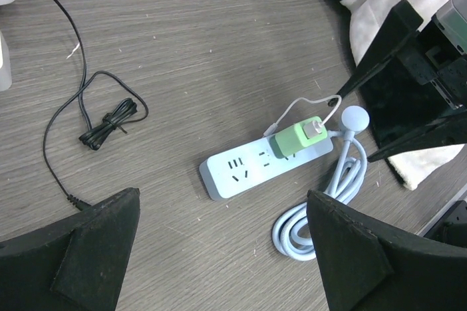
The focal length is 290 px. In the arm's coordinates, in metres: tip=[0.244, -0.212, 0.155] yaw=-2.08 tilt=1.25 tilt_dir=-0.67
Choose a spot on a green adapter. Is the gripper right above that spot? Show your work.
Green adapter: at (291, 139)
Going straight down, the gripper lands at: (157, 225)
Offset right in the image ≈ 0.109 m
Offset up in the image ≈ 0.083 m
Image right, in the arm's axes = (cos(yaw), sin(yaw)) = (cos(-2.08), sin(-2.08)) = (-0.487, -0.873)
Image up, in the arm's axes = (-sin(yaw), cos(yaw)) = (0.873, -0.487)
Move = offset right · image right + offset up · image up = 0.109 · (-0.487, -0.873) + 0.083 · (0.873, -0.487) = (0.019, -0.136) m
New position = tip + move = (0.244, -0.212) + (0.019, -0.136) = (0.263, -0.348) m
Distance to move = √(0.019² + (-0.136)²) = 0.137 m
Lined up (within 0.02 m)? 0.137 ≥ 0.02, so no
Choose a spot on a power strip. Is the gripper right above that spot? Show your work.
Power strip: at (242, 167)
Going straight down, the gripper lands at: (157, 225)
Offset right in the image ≈ 0.073 m
Offset up in the image ≈ 0.058 m
Image right, in the arm's axes = (cos(yaw), sin(yaw)) = (cos(-2.08), sin(-2.08)) = (-0.487, -0.873)
Image up, in the arm's axes = (-sin(yaw), cos(yaw)) = (0.873, -0.487)
Move = offset right · image right + offset up · image up = 0.073 · (-0.487, -0.873) + 0.058 · (0.873, -0.487) = (0.015, -0.092) m
New position = tip + move = (0.244, -0.212) + (0.015, -0.092) = (0.259, -0.304) m
Distance to move = √(0.015² + (-0.092)²) = 0.093 m
Lined up (within 0.02 m)? 0.093 ≥ 0.02, so no
